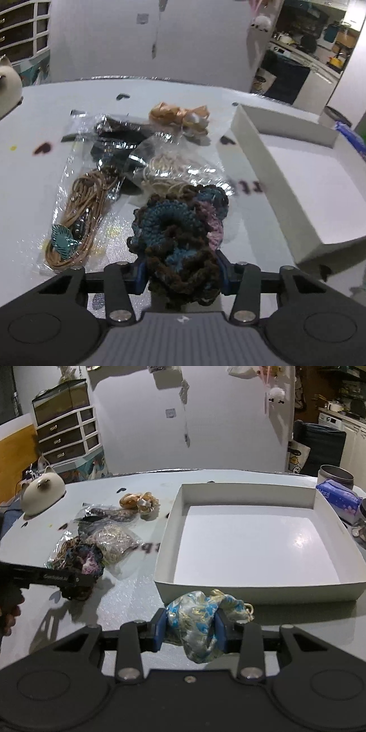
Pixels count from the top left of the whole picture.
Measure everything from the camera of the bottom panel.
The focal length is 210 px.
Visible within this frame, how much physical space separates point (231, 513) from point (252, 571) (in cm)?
16.5

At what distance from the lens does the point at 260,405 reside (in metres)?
0.887

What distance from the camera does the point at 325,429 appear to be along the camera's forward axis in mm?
912

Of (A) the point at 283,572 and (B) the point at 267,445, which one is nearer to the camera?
(A) the point at 283,572

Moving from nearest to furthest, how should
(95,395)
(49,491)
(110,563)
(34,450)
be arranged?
(110,563)
(49,491)
(95,395)
(34,450)

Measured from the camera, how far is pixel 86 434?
0.993 m

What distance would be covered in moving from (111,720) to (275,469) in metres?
1.355

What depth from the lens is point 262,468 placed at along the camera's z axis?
1.149 meters

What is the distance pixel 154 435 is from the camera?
3.690 feet

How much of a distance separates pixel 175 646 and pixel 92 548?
0.683ft

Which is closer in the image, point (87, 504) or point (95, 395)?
point (87, 504)

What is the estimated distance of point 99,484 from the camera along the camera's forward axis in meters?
0.656

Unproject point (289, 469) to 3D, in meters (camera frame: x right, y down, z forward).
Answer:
(0.676, -0.520, 1.147)

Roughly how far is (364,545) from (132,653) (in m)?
0.474

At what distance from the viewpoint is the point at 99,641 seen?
3.05 inches

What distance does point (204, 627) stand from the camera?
0.364 ft

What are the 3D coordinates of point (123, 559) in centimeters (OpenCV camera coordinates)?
(-10.9, 1.9, 37.4)
